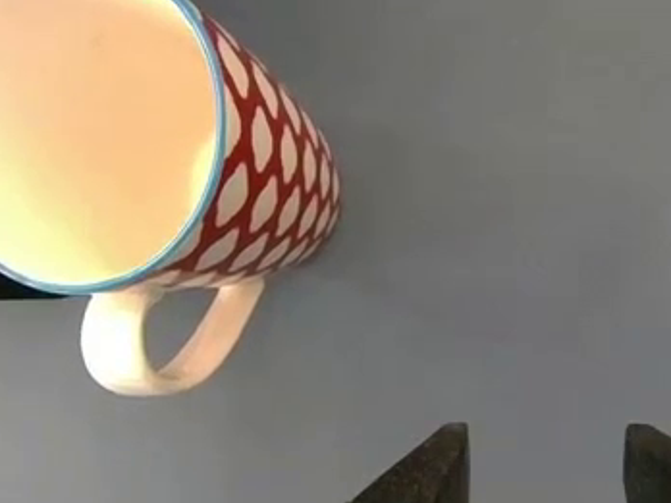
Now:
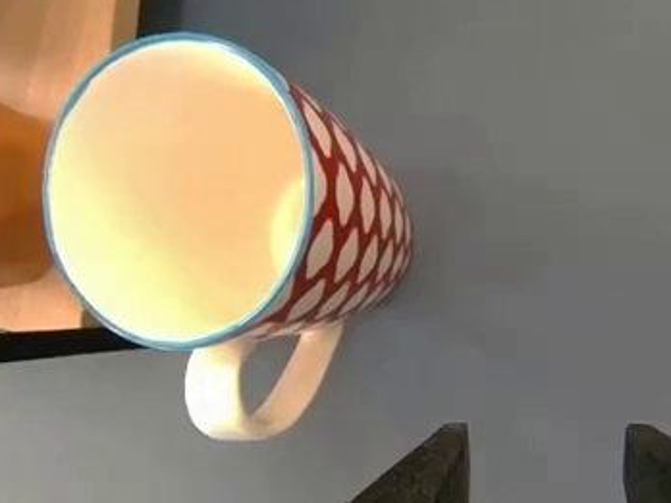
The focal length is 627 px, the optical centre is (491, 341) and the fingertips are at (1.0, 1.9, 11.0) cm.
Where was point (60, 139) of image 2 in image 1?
out of view
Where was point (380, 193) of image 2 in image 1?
[305, 143]
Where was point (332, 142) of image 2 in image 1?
[250, 82]
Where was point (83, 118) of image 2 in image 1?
out of view
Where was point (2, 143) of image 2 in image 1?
out of view
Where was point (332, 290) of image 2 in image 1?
[248, 240]
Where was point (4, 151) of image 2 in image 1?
out of view
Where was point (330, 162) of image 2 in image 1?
[246, 103]
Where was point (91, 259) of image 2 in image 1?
out of view
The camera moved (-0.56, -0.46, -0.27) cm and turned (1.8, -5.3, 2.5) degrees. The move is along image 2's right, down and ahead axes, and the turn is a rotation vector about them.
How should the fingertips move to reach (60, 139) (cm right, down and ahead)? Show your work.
Same point in image 1: out of view, so can't triangulate
Depth by eye ≈ 15.2 cm
Right of the camera ≈ -10.6 cm
Down from the camera ≈ -5.0 cm
Offset = (right, down, depth) − fingertips = (-10.6, -5.0, 15.2) − (1.0, 1.9, 11.0) = (-11.6, -6.9, 4.2) cm
Would closing now pinch that exact spot? no
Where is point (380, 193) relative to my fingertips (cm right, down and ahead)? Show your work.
Same point in image 1: (305, 143)
Lens distortion: small
With the camera's turn undone = (305, 143) rotated by (-1.8, 5.3, -2.5) degrees = (360, 176)
Shift in x = 360 − 380 = -20 px
Pixels from centre = 360 − 491 = -131 px
Depth = (focal length × move right − pixels from centre × move ahead) ÷ shift = (627 × (-0.56) − (-131) × (-0.27)) ÷ (-20) = (-351.12 − 35.37) ÷ (-20) = -386.49 ÷ (-20) = 19.3 cm
Right of the camera = (x − centre x) × depth ÷ focal length = (380 − 491) × 19.3 ÷ 627 = -3.4 cm
Down from the camera = (y − centre y) × depth ÷ focal length = (193 − 341) × 19.3 ÷ 627 = -4.6 cm
Offset = (right, down, depth) − fingertips = (-3.4, -4.6, 19.3) − (1.0, 1.9, 11.0) = (-4.4, -6.5, 8.3) cm
Would closing now pinch that exact spot? no
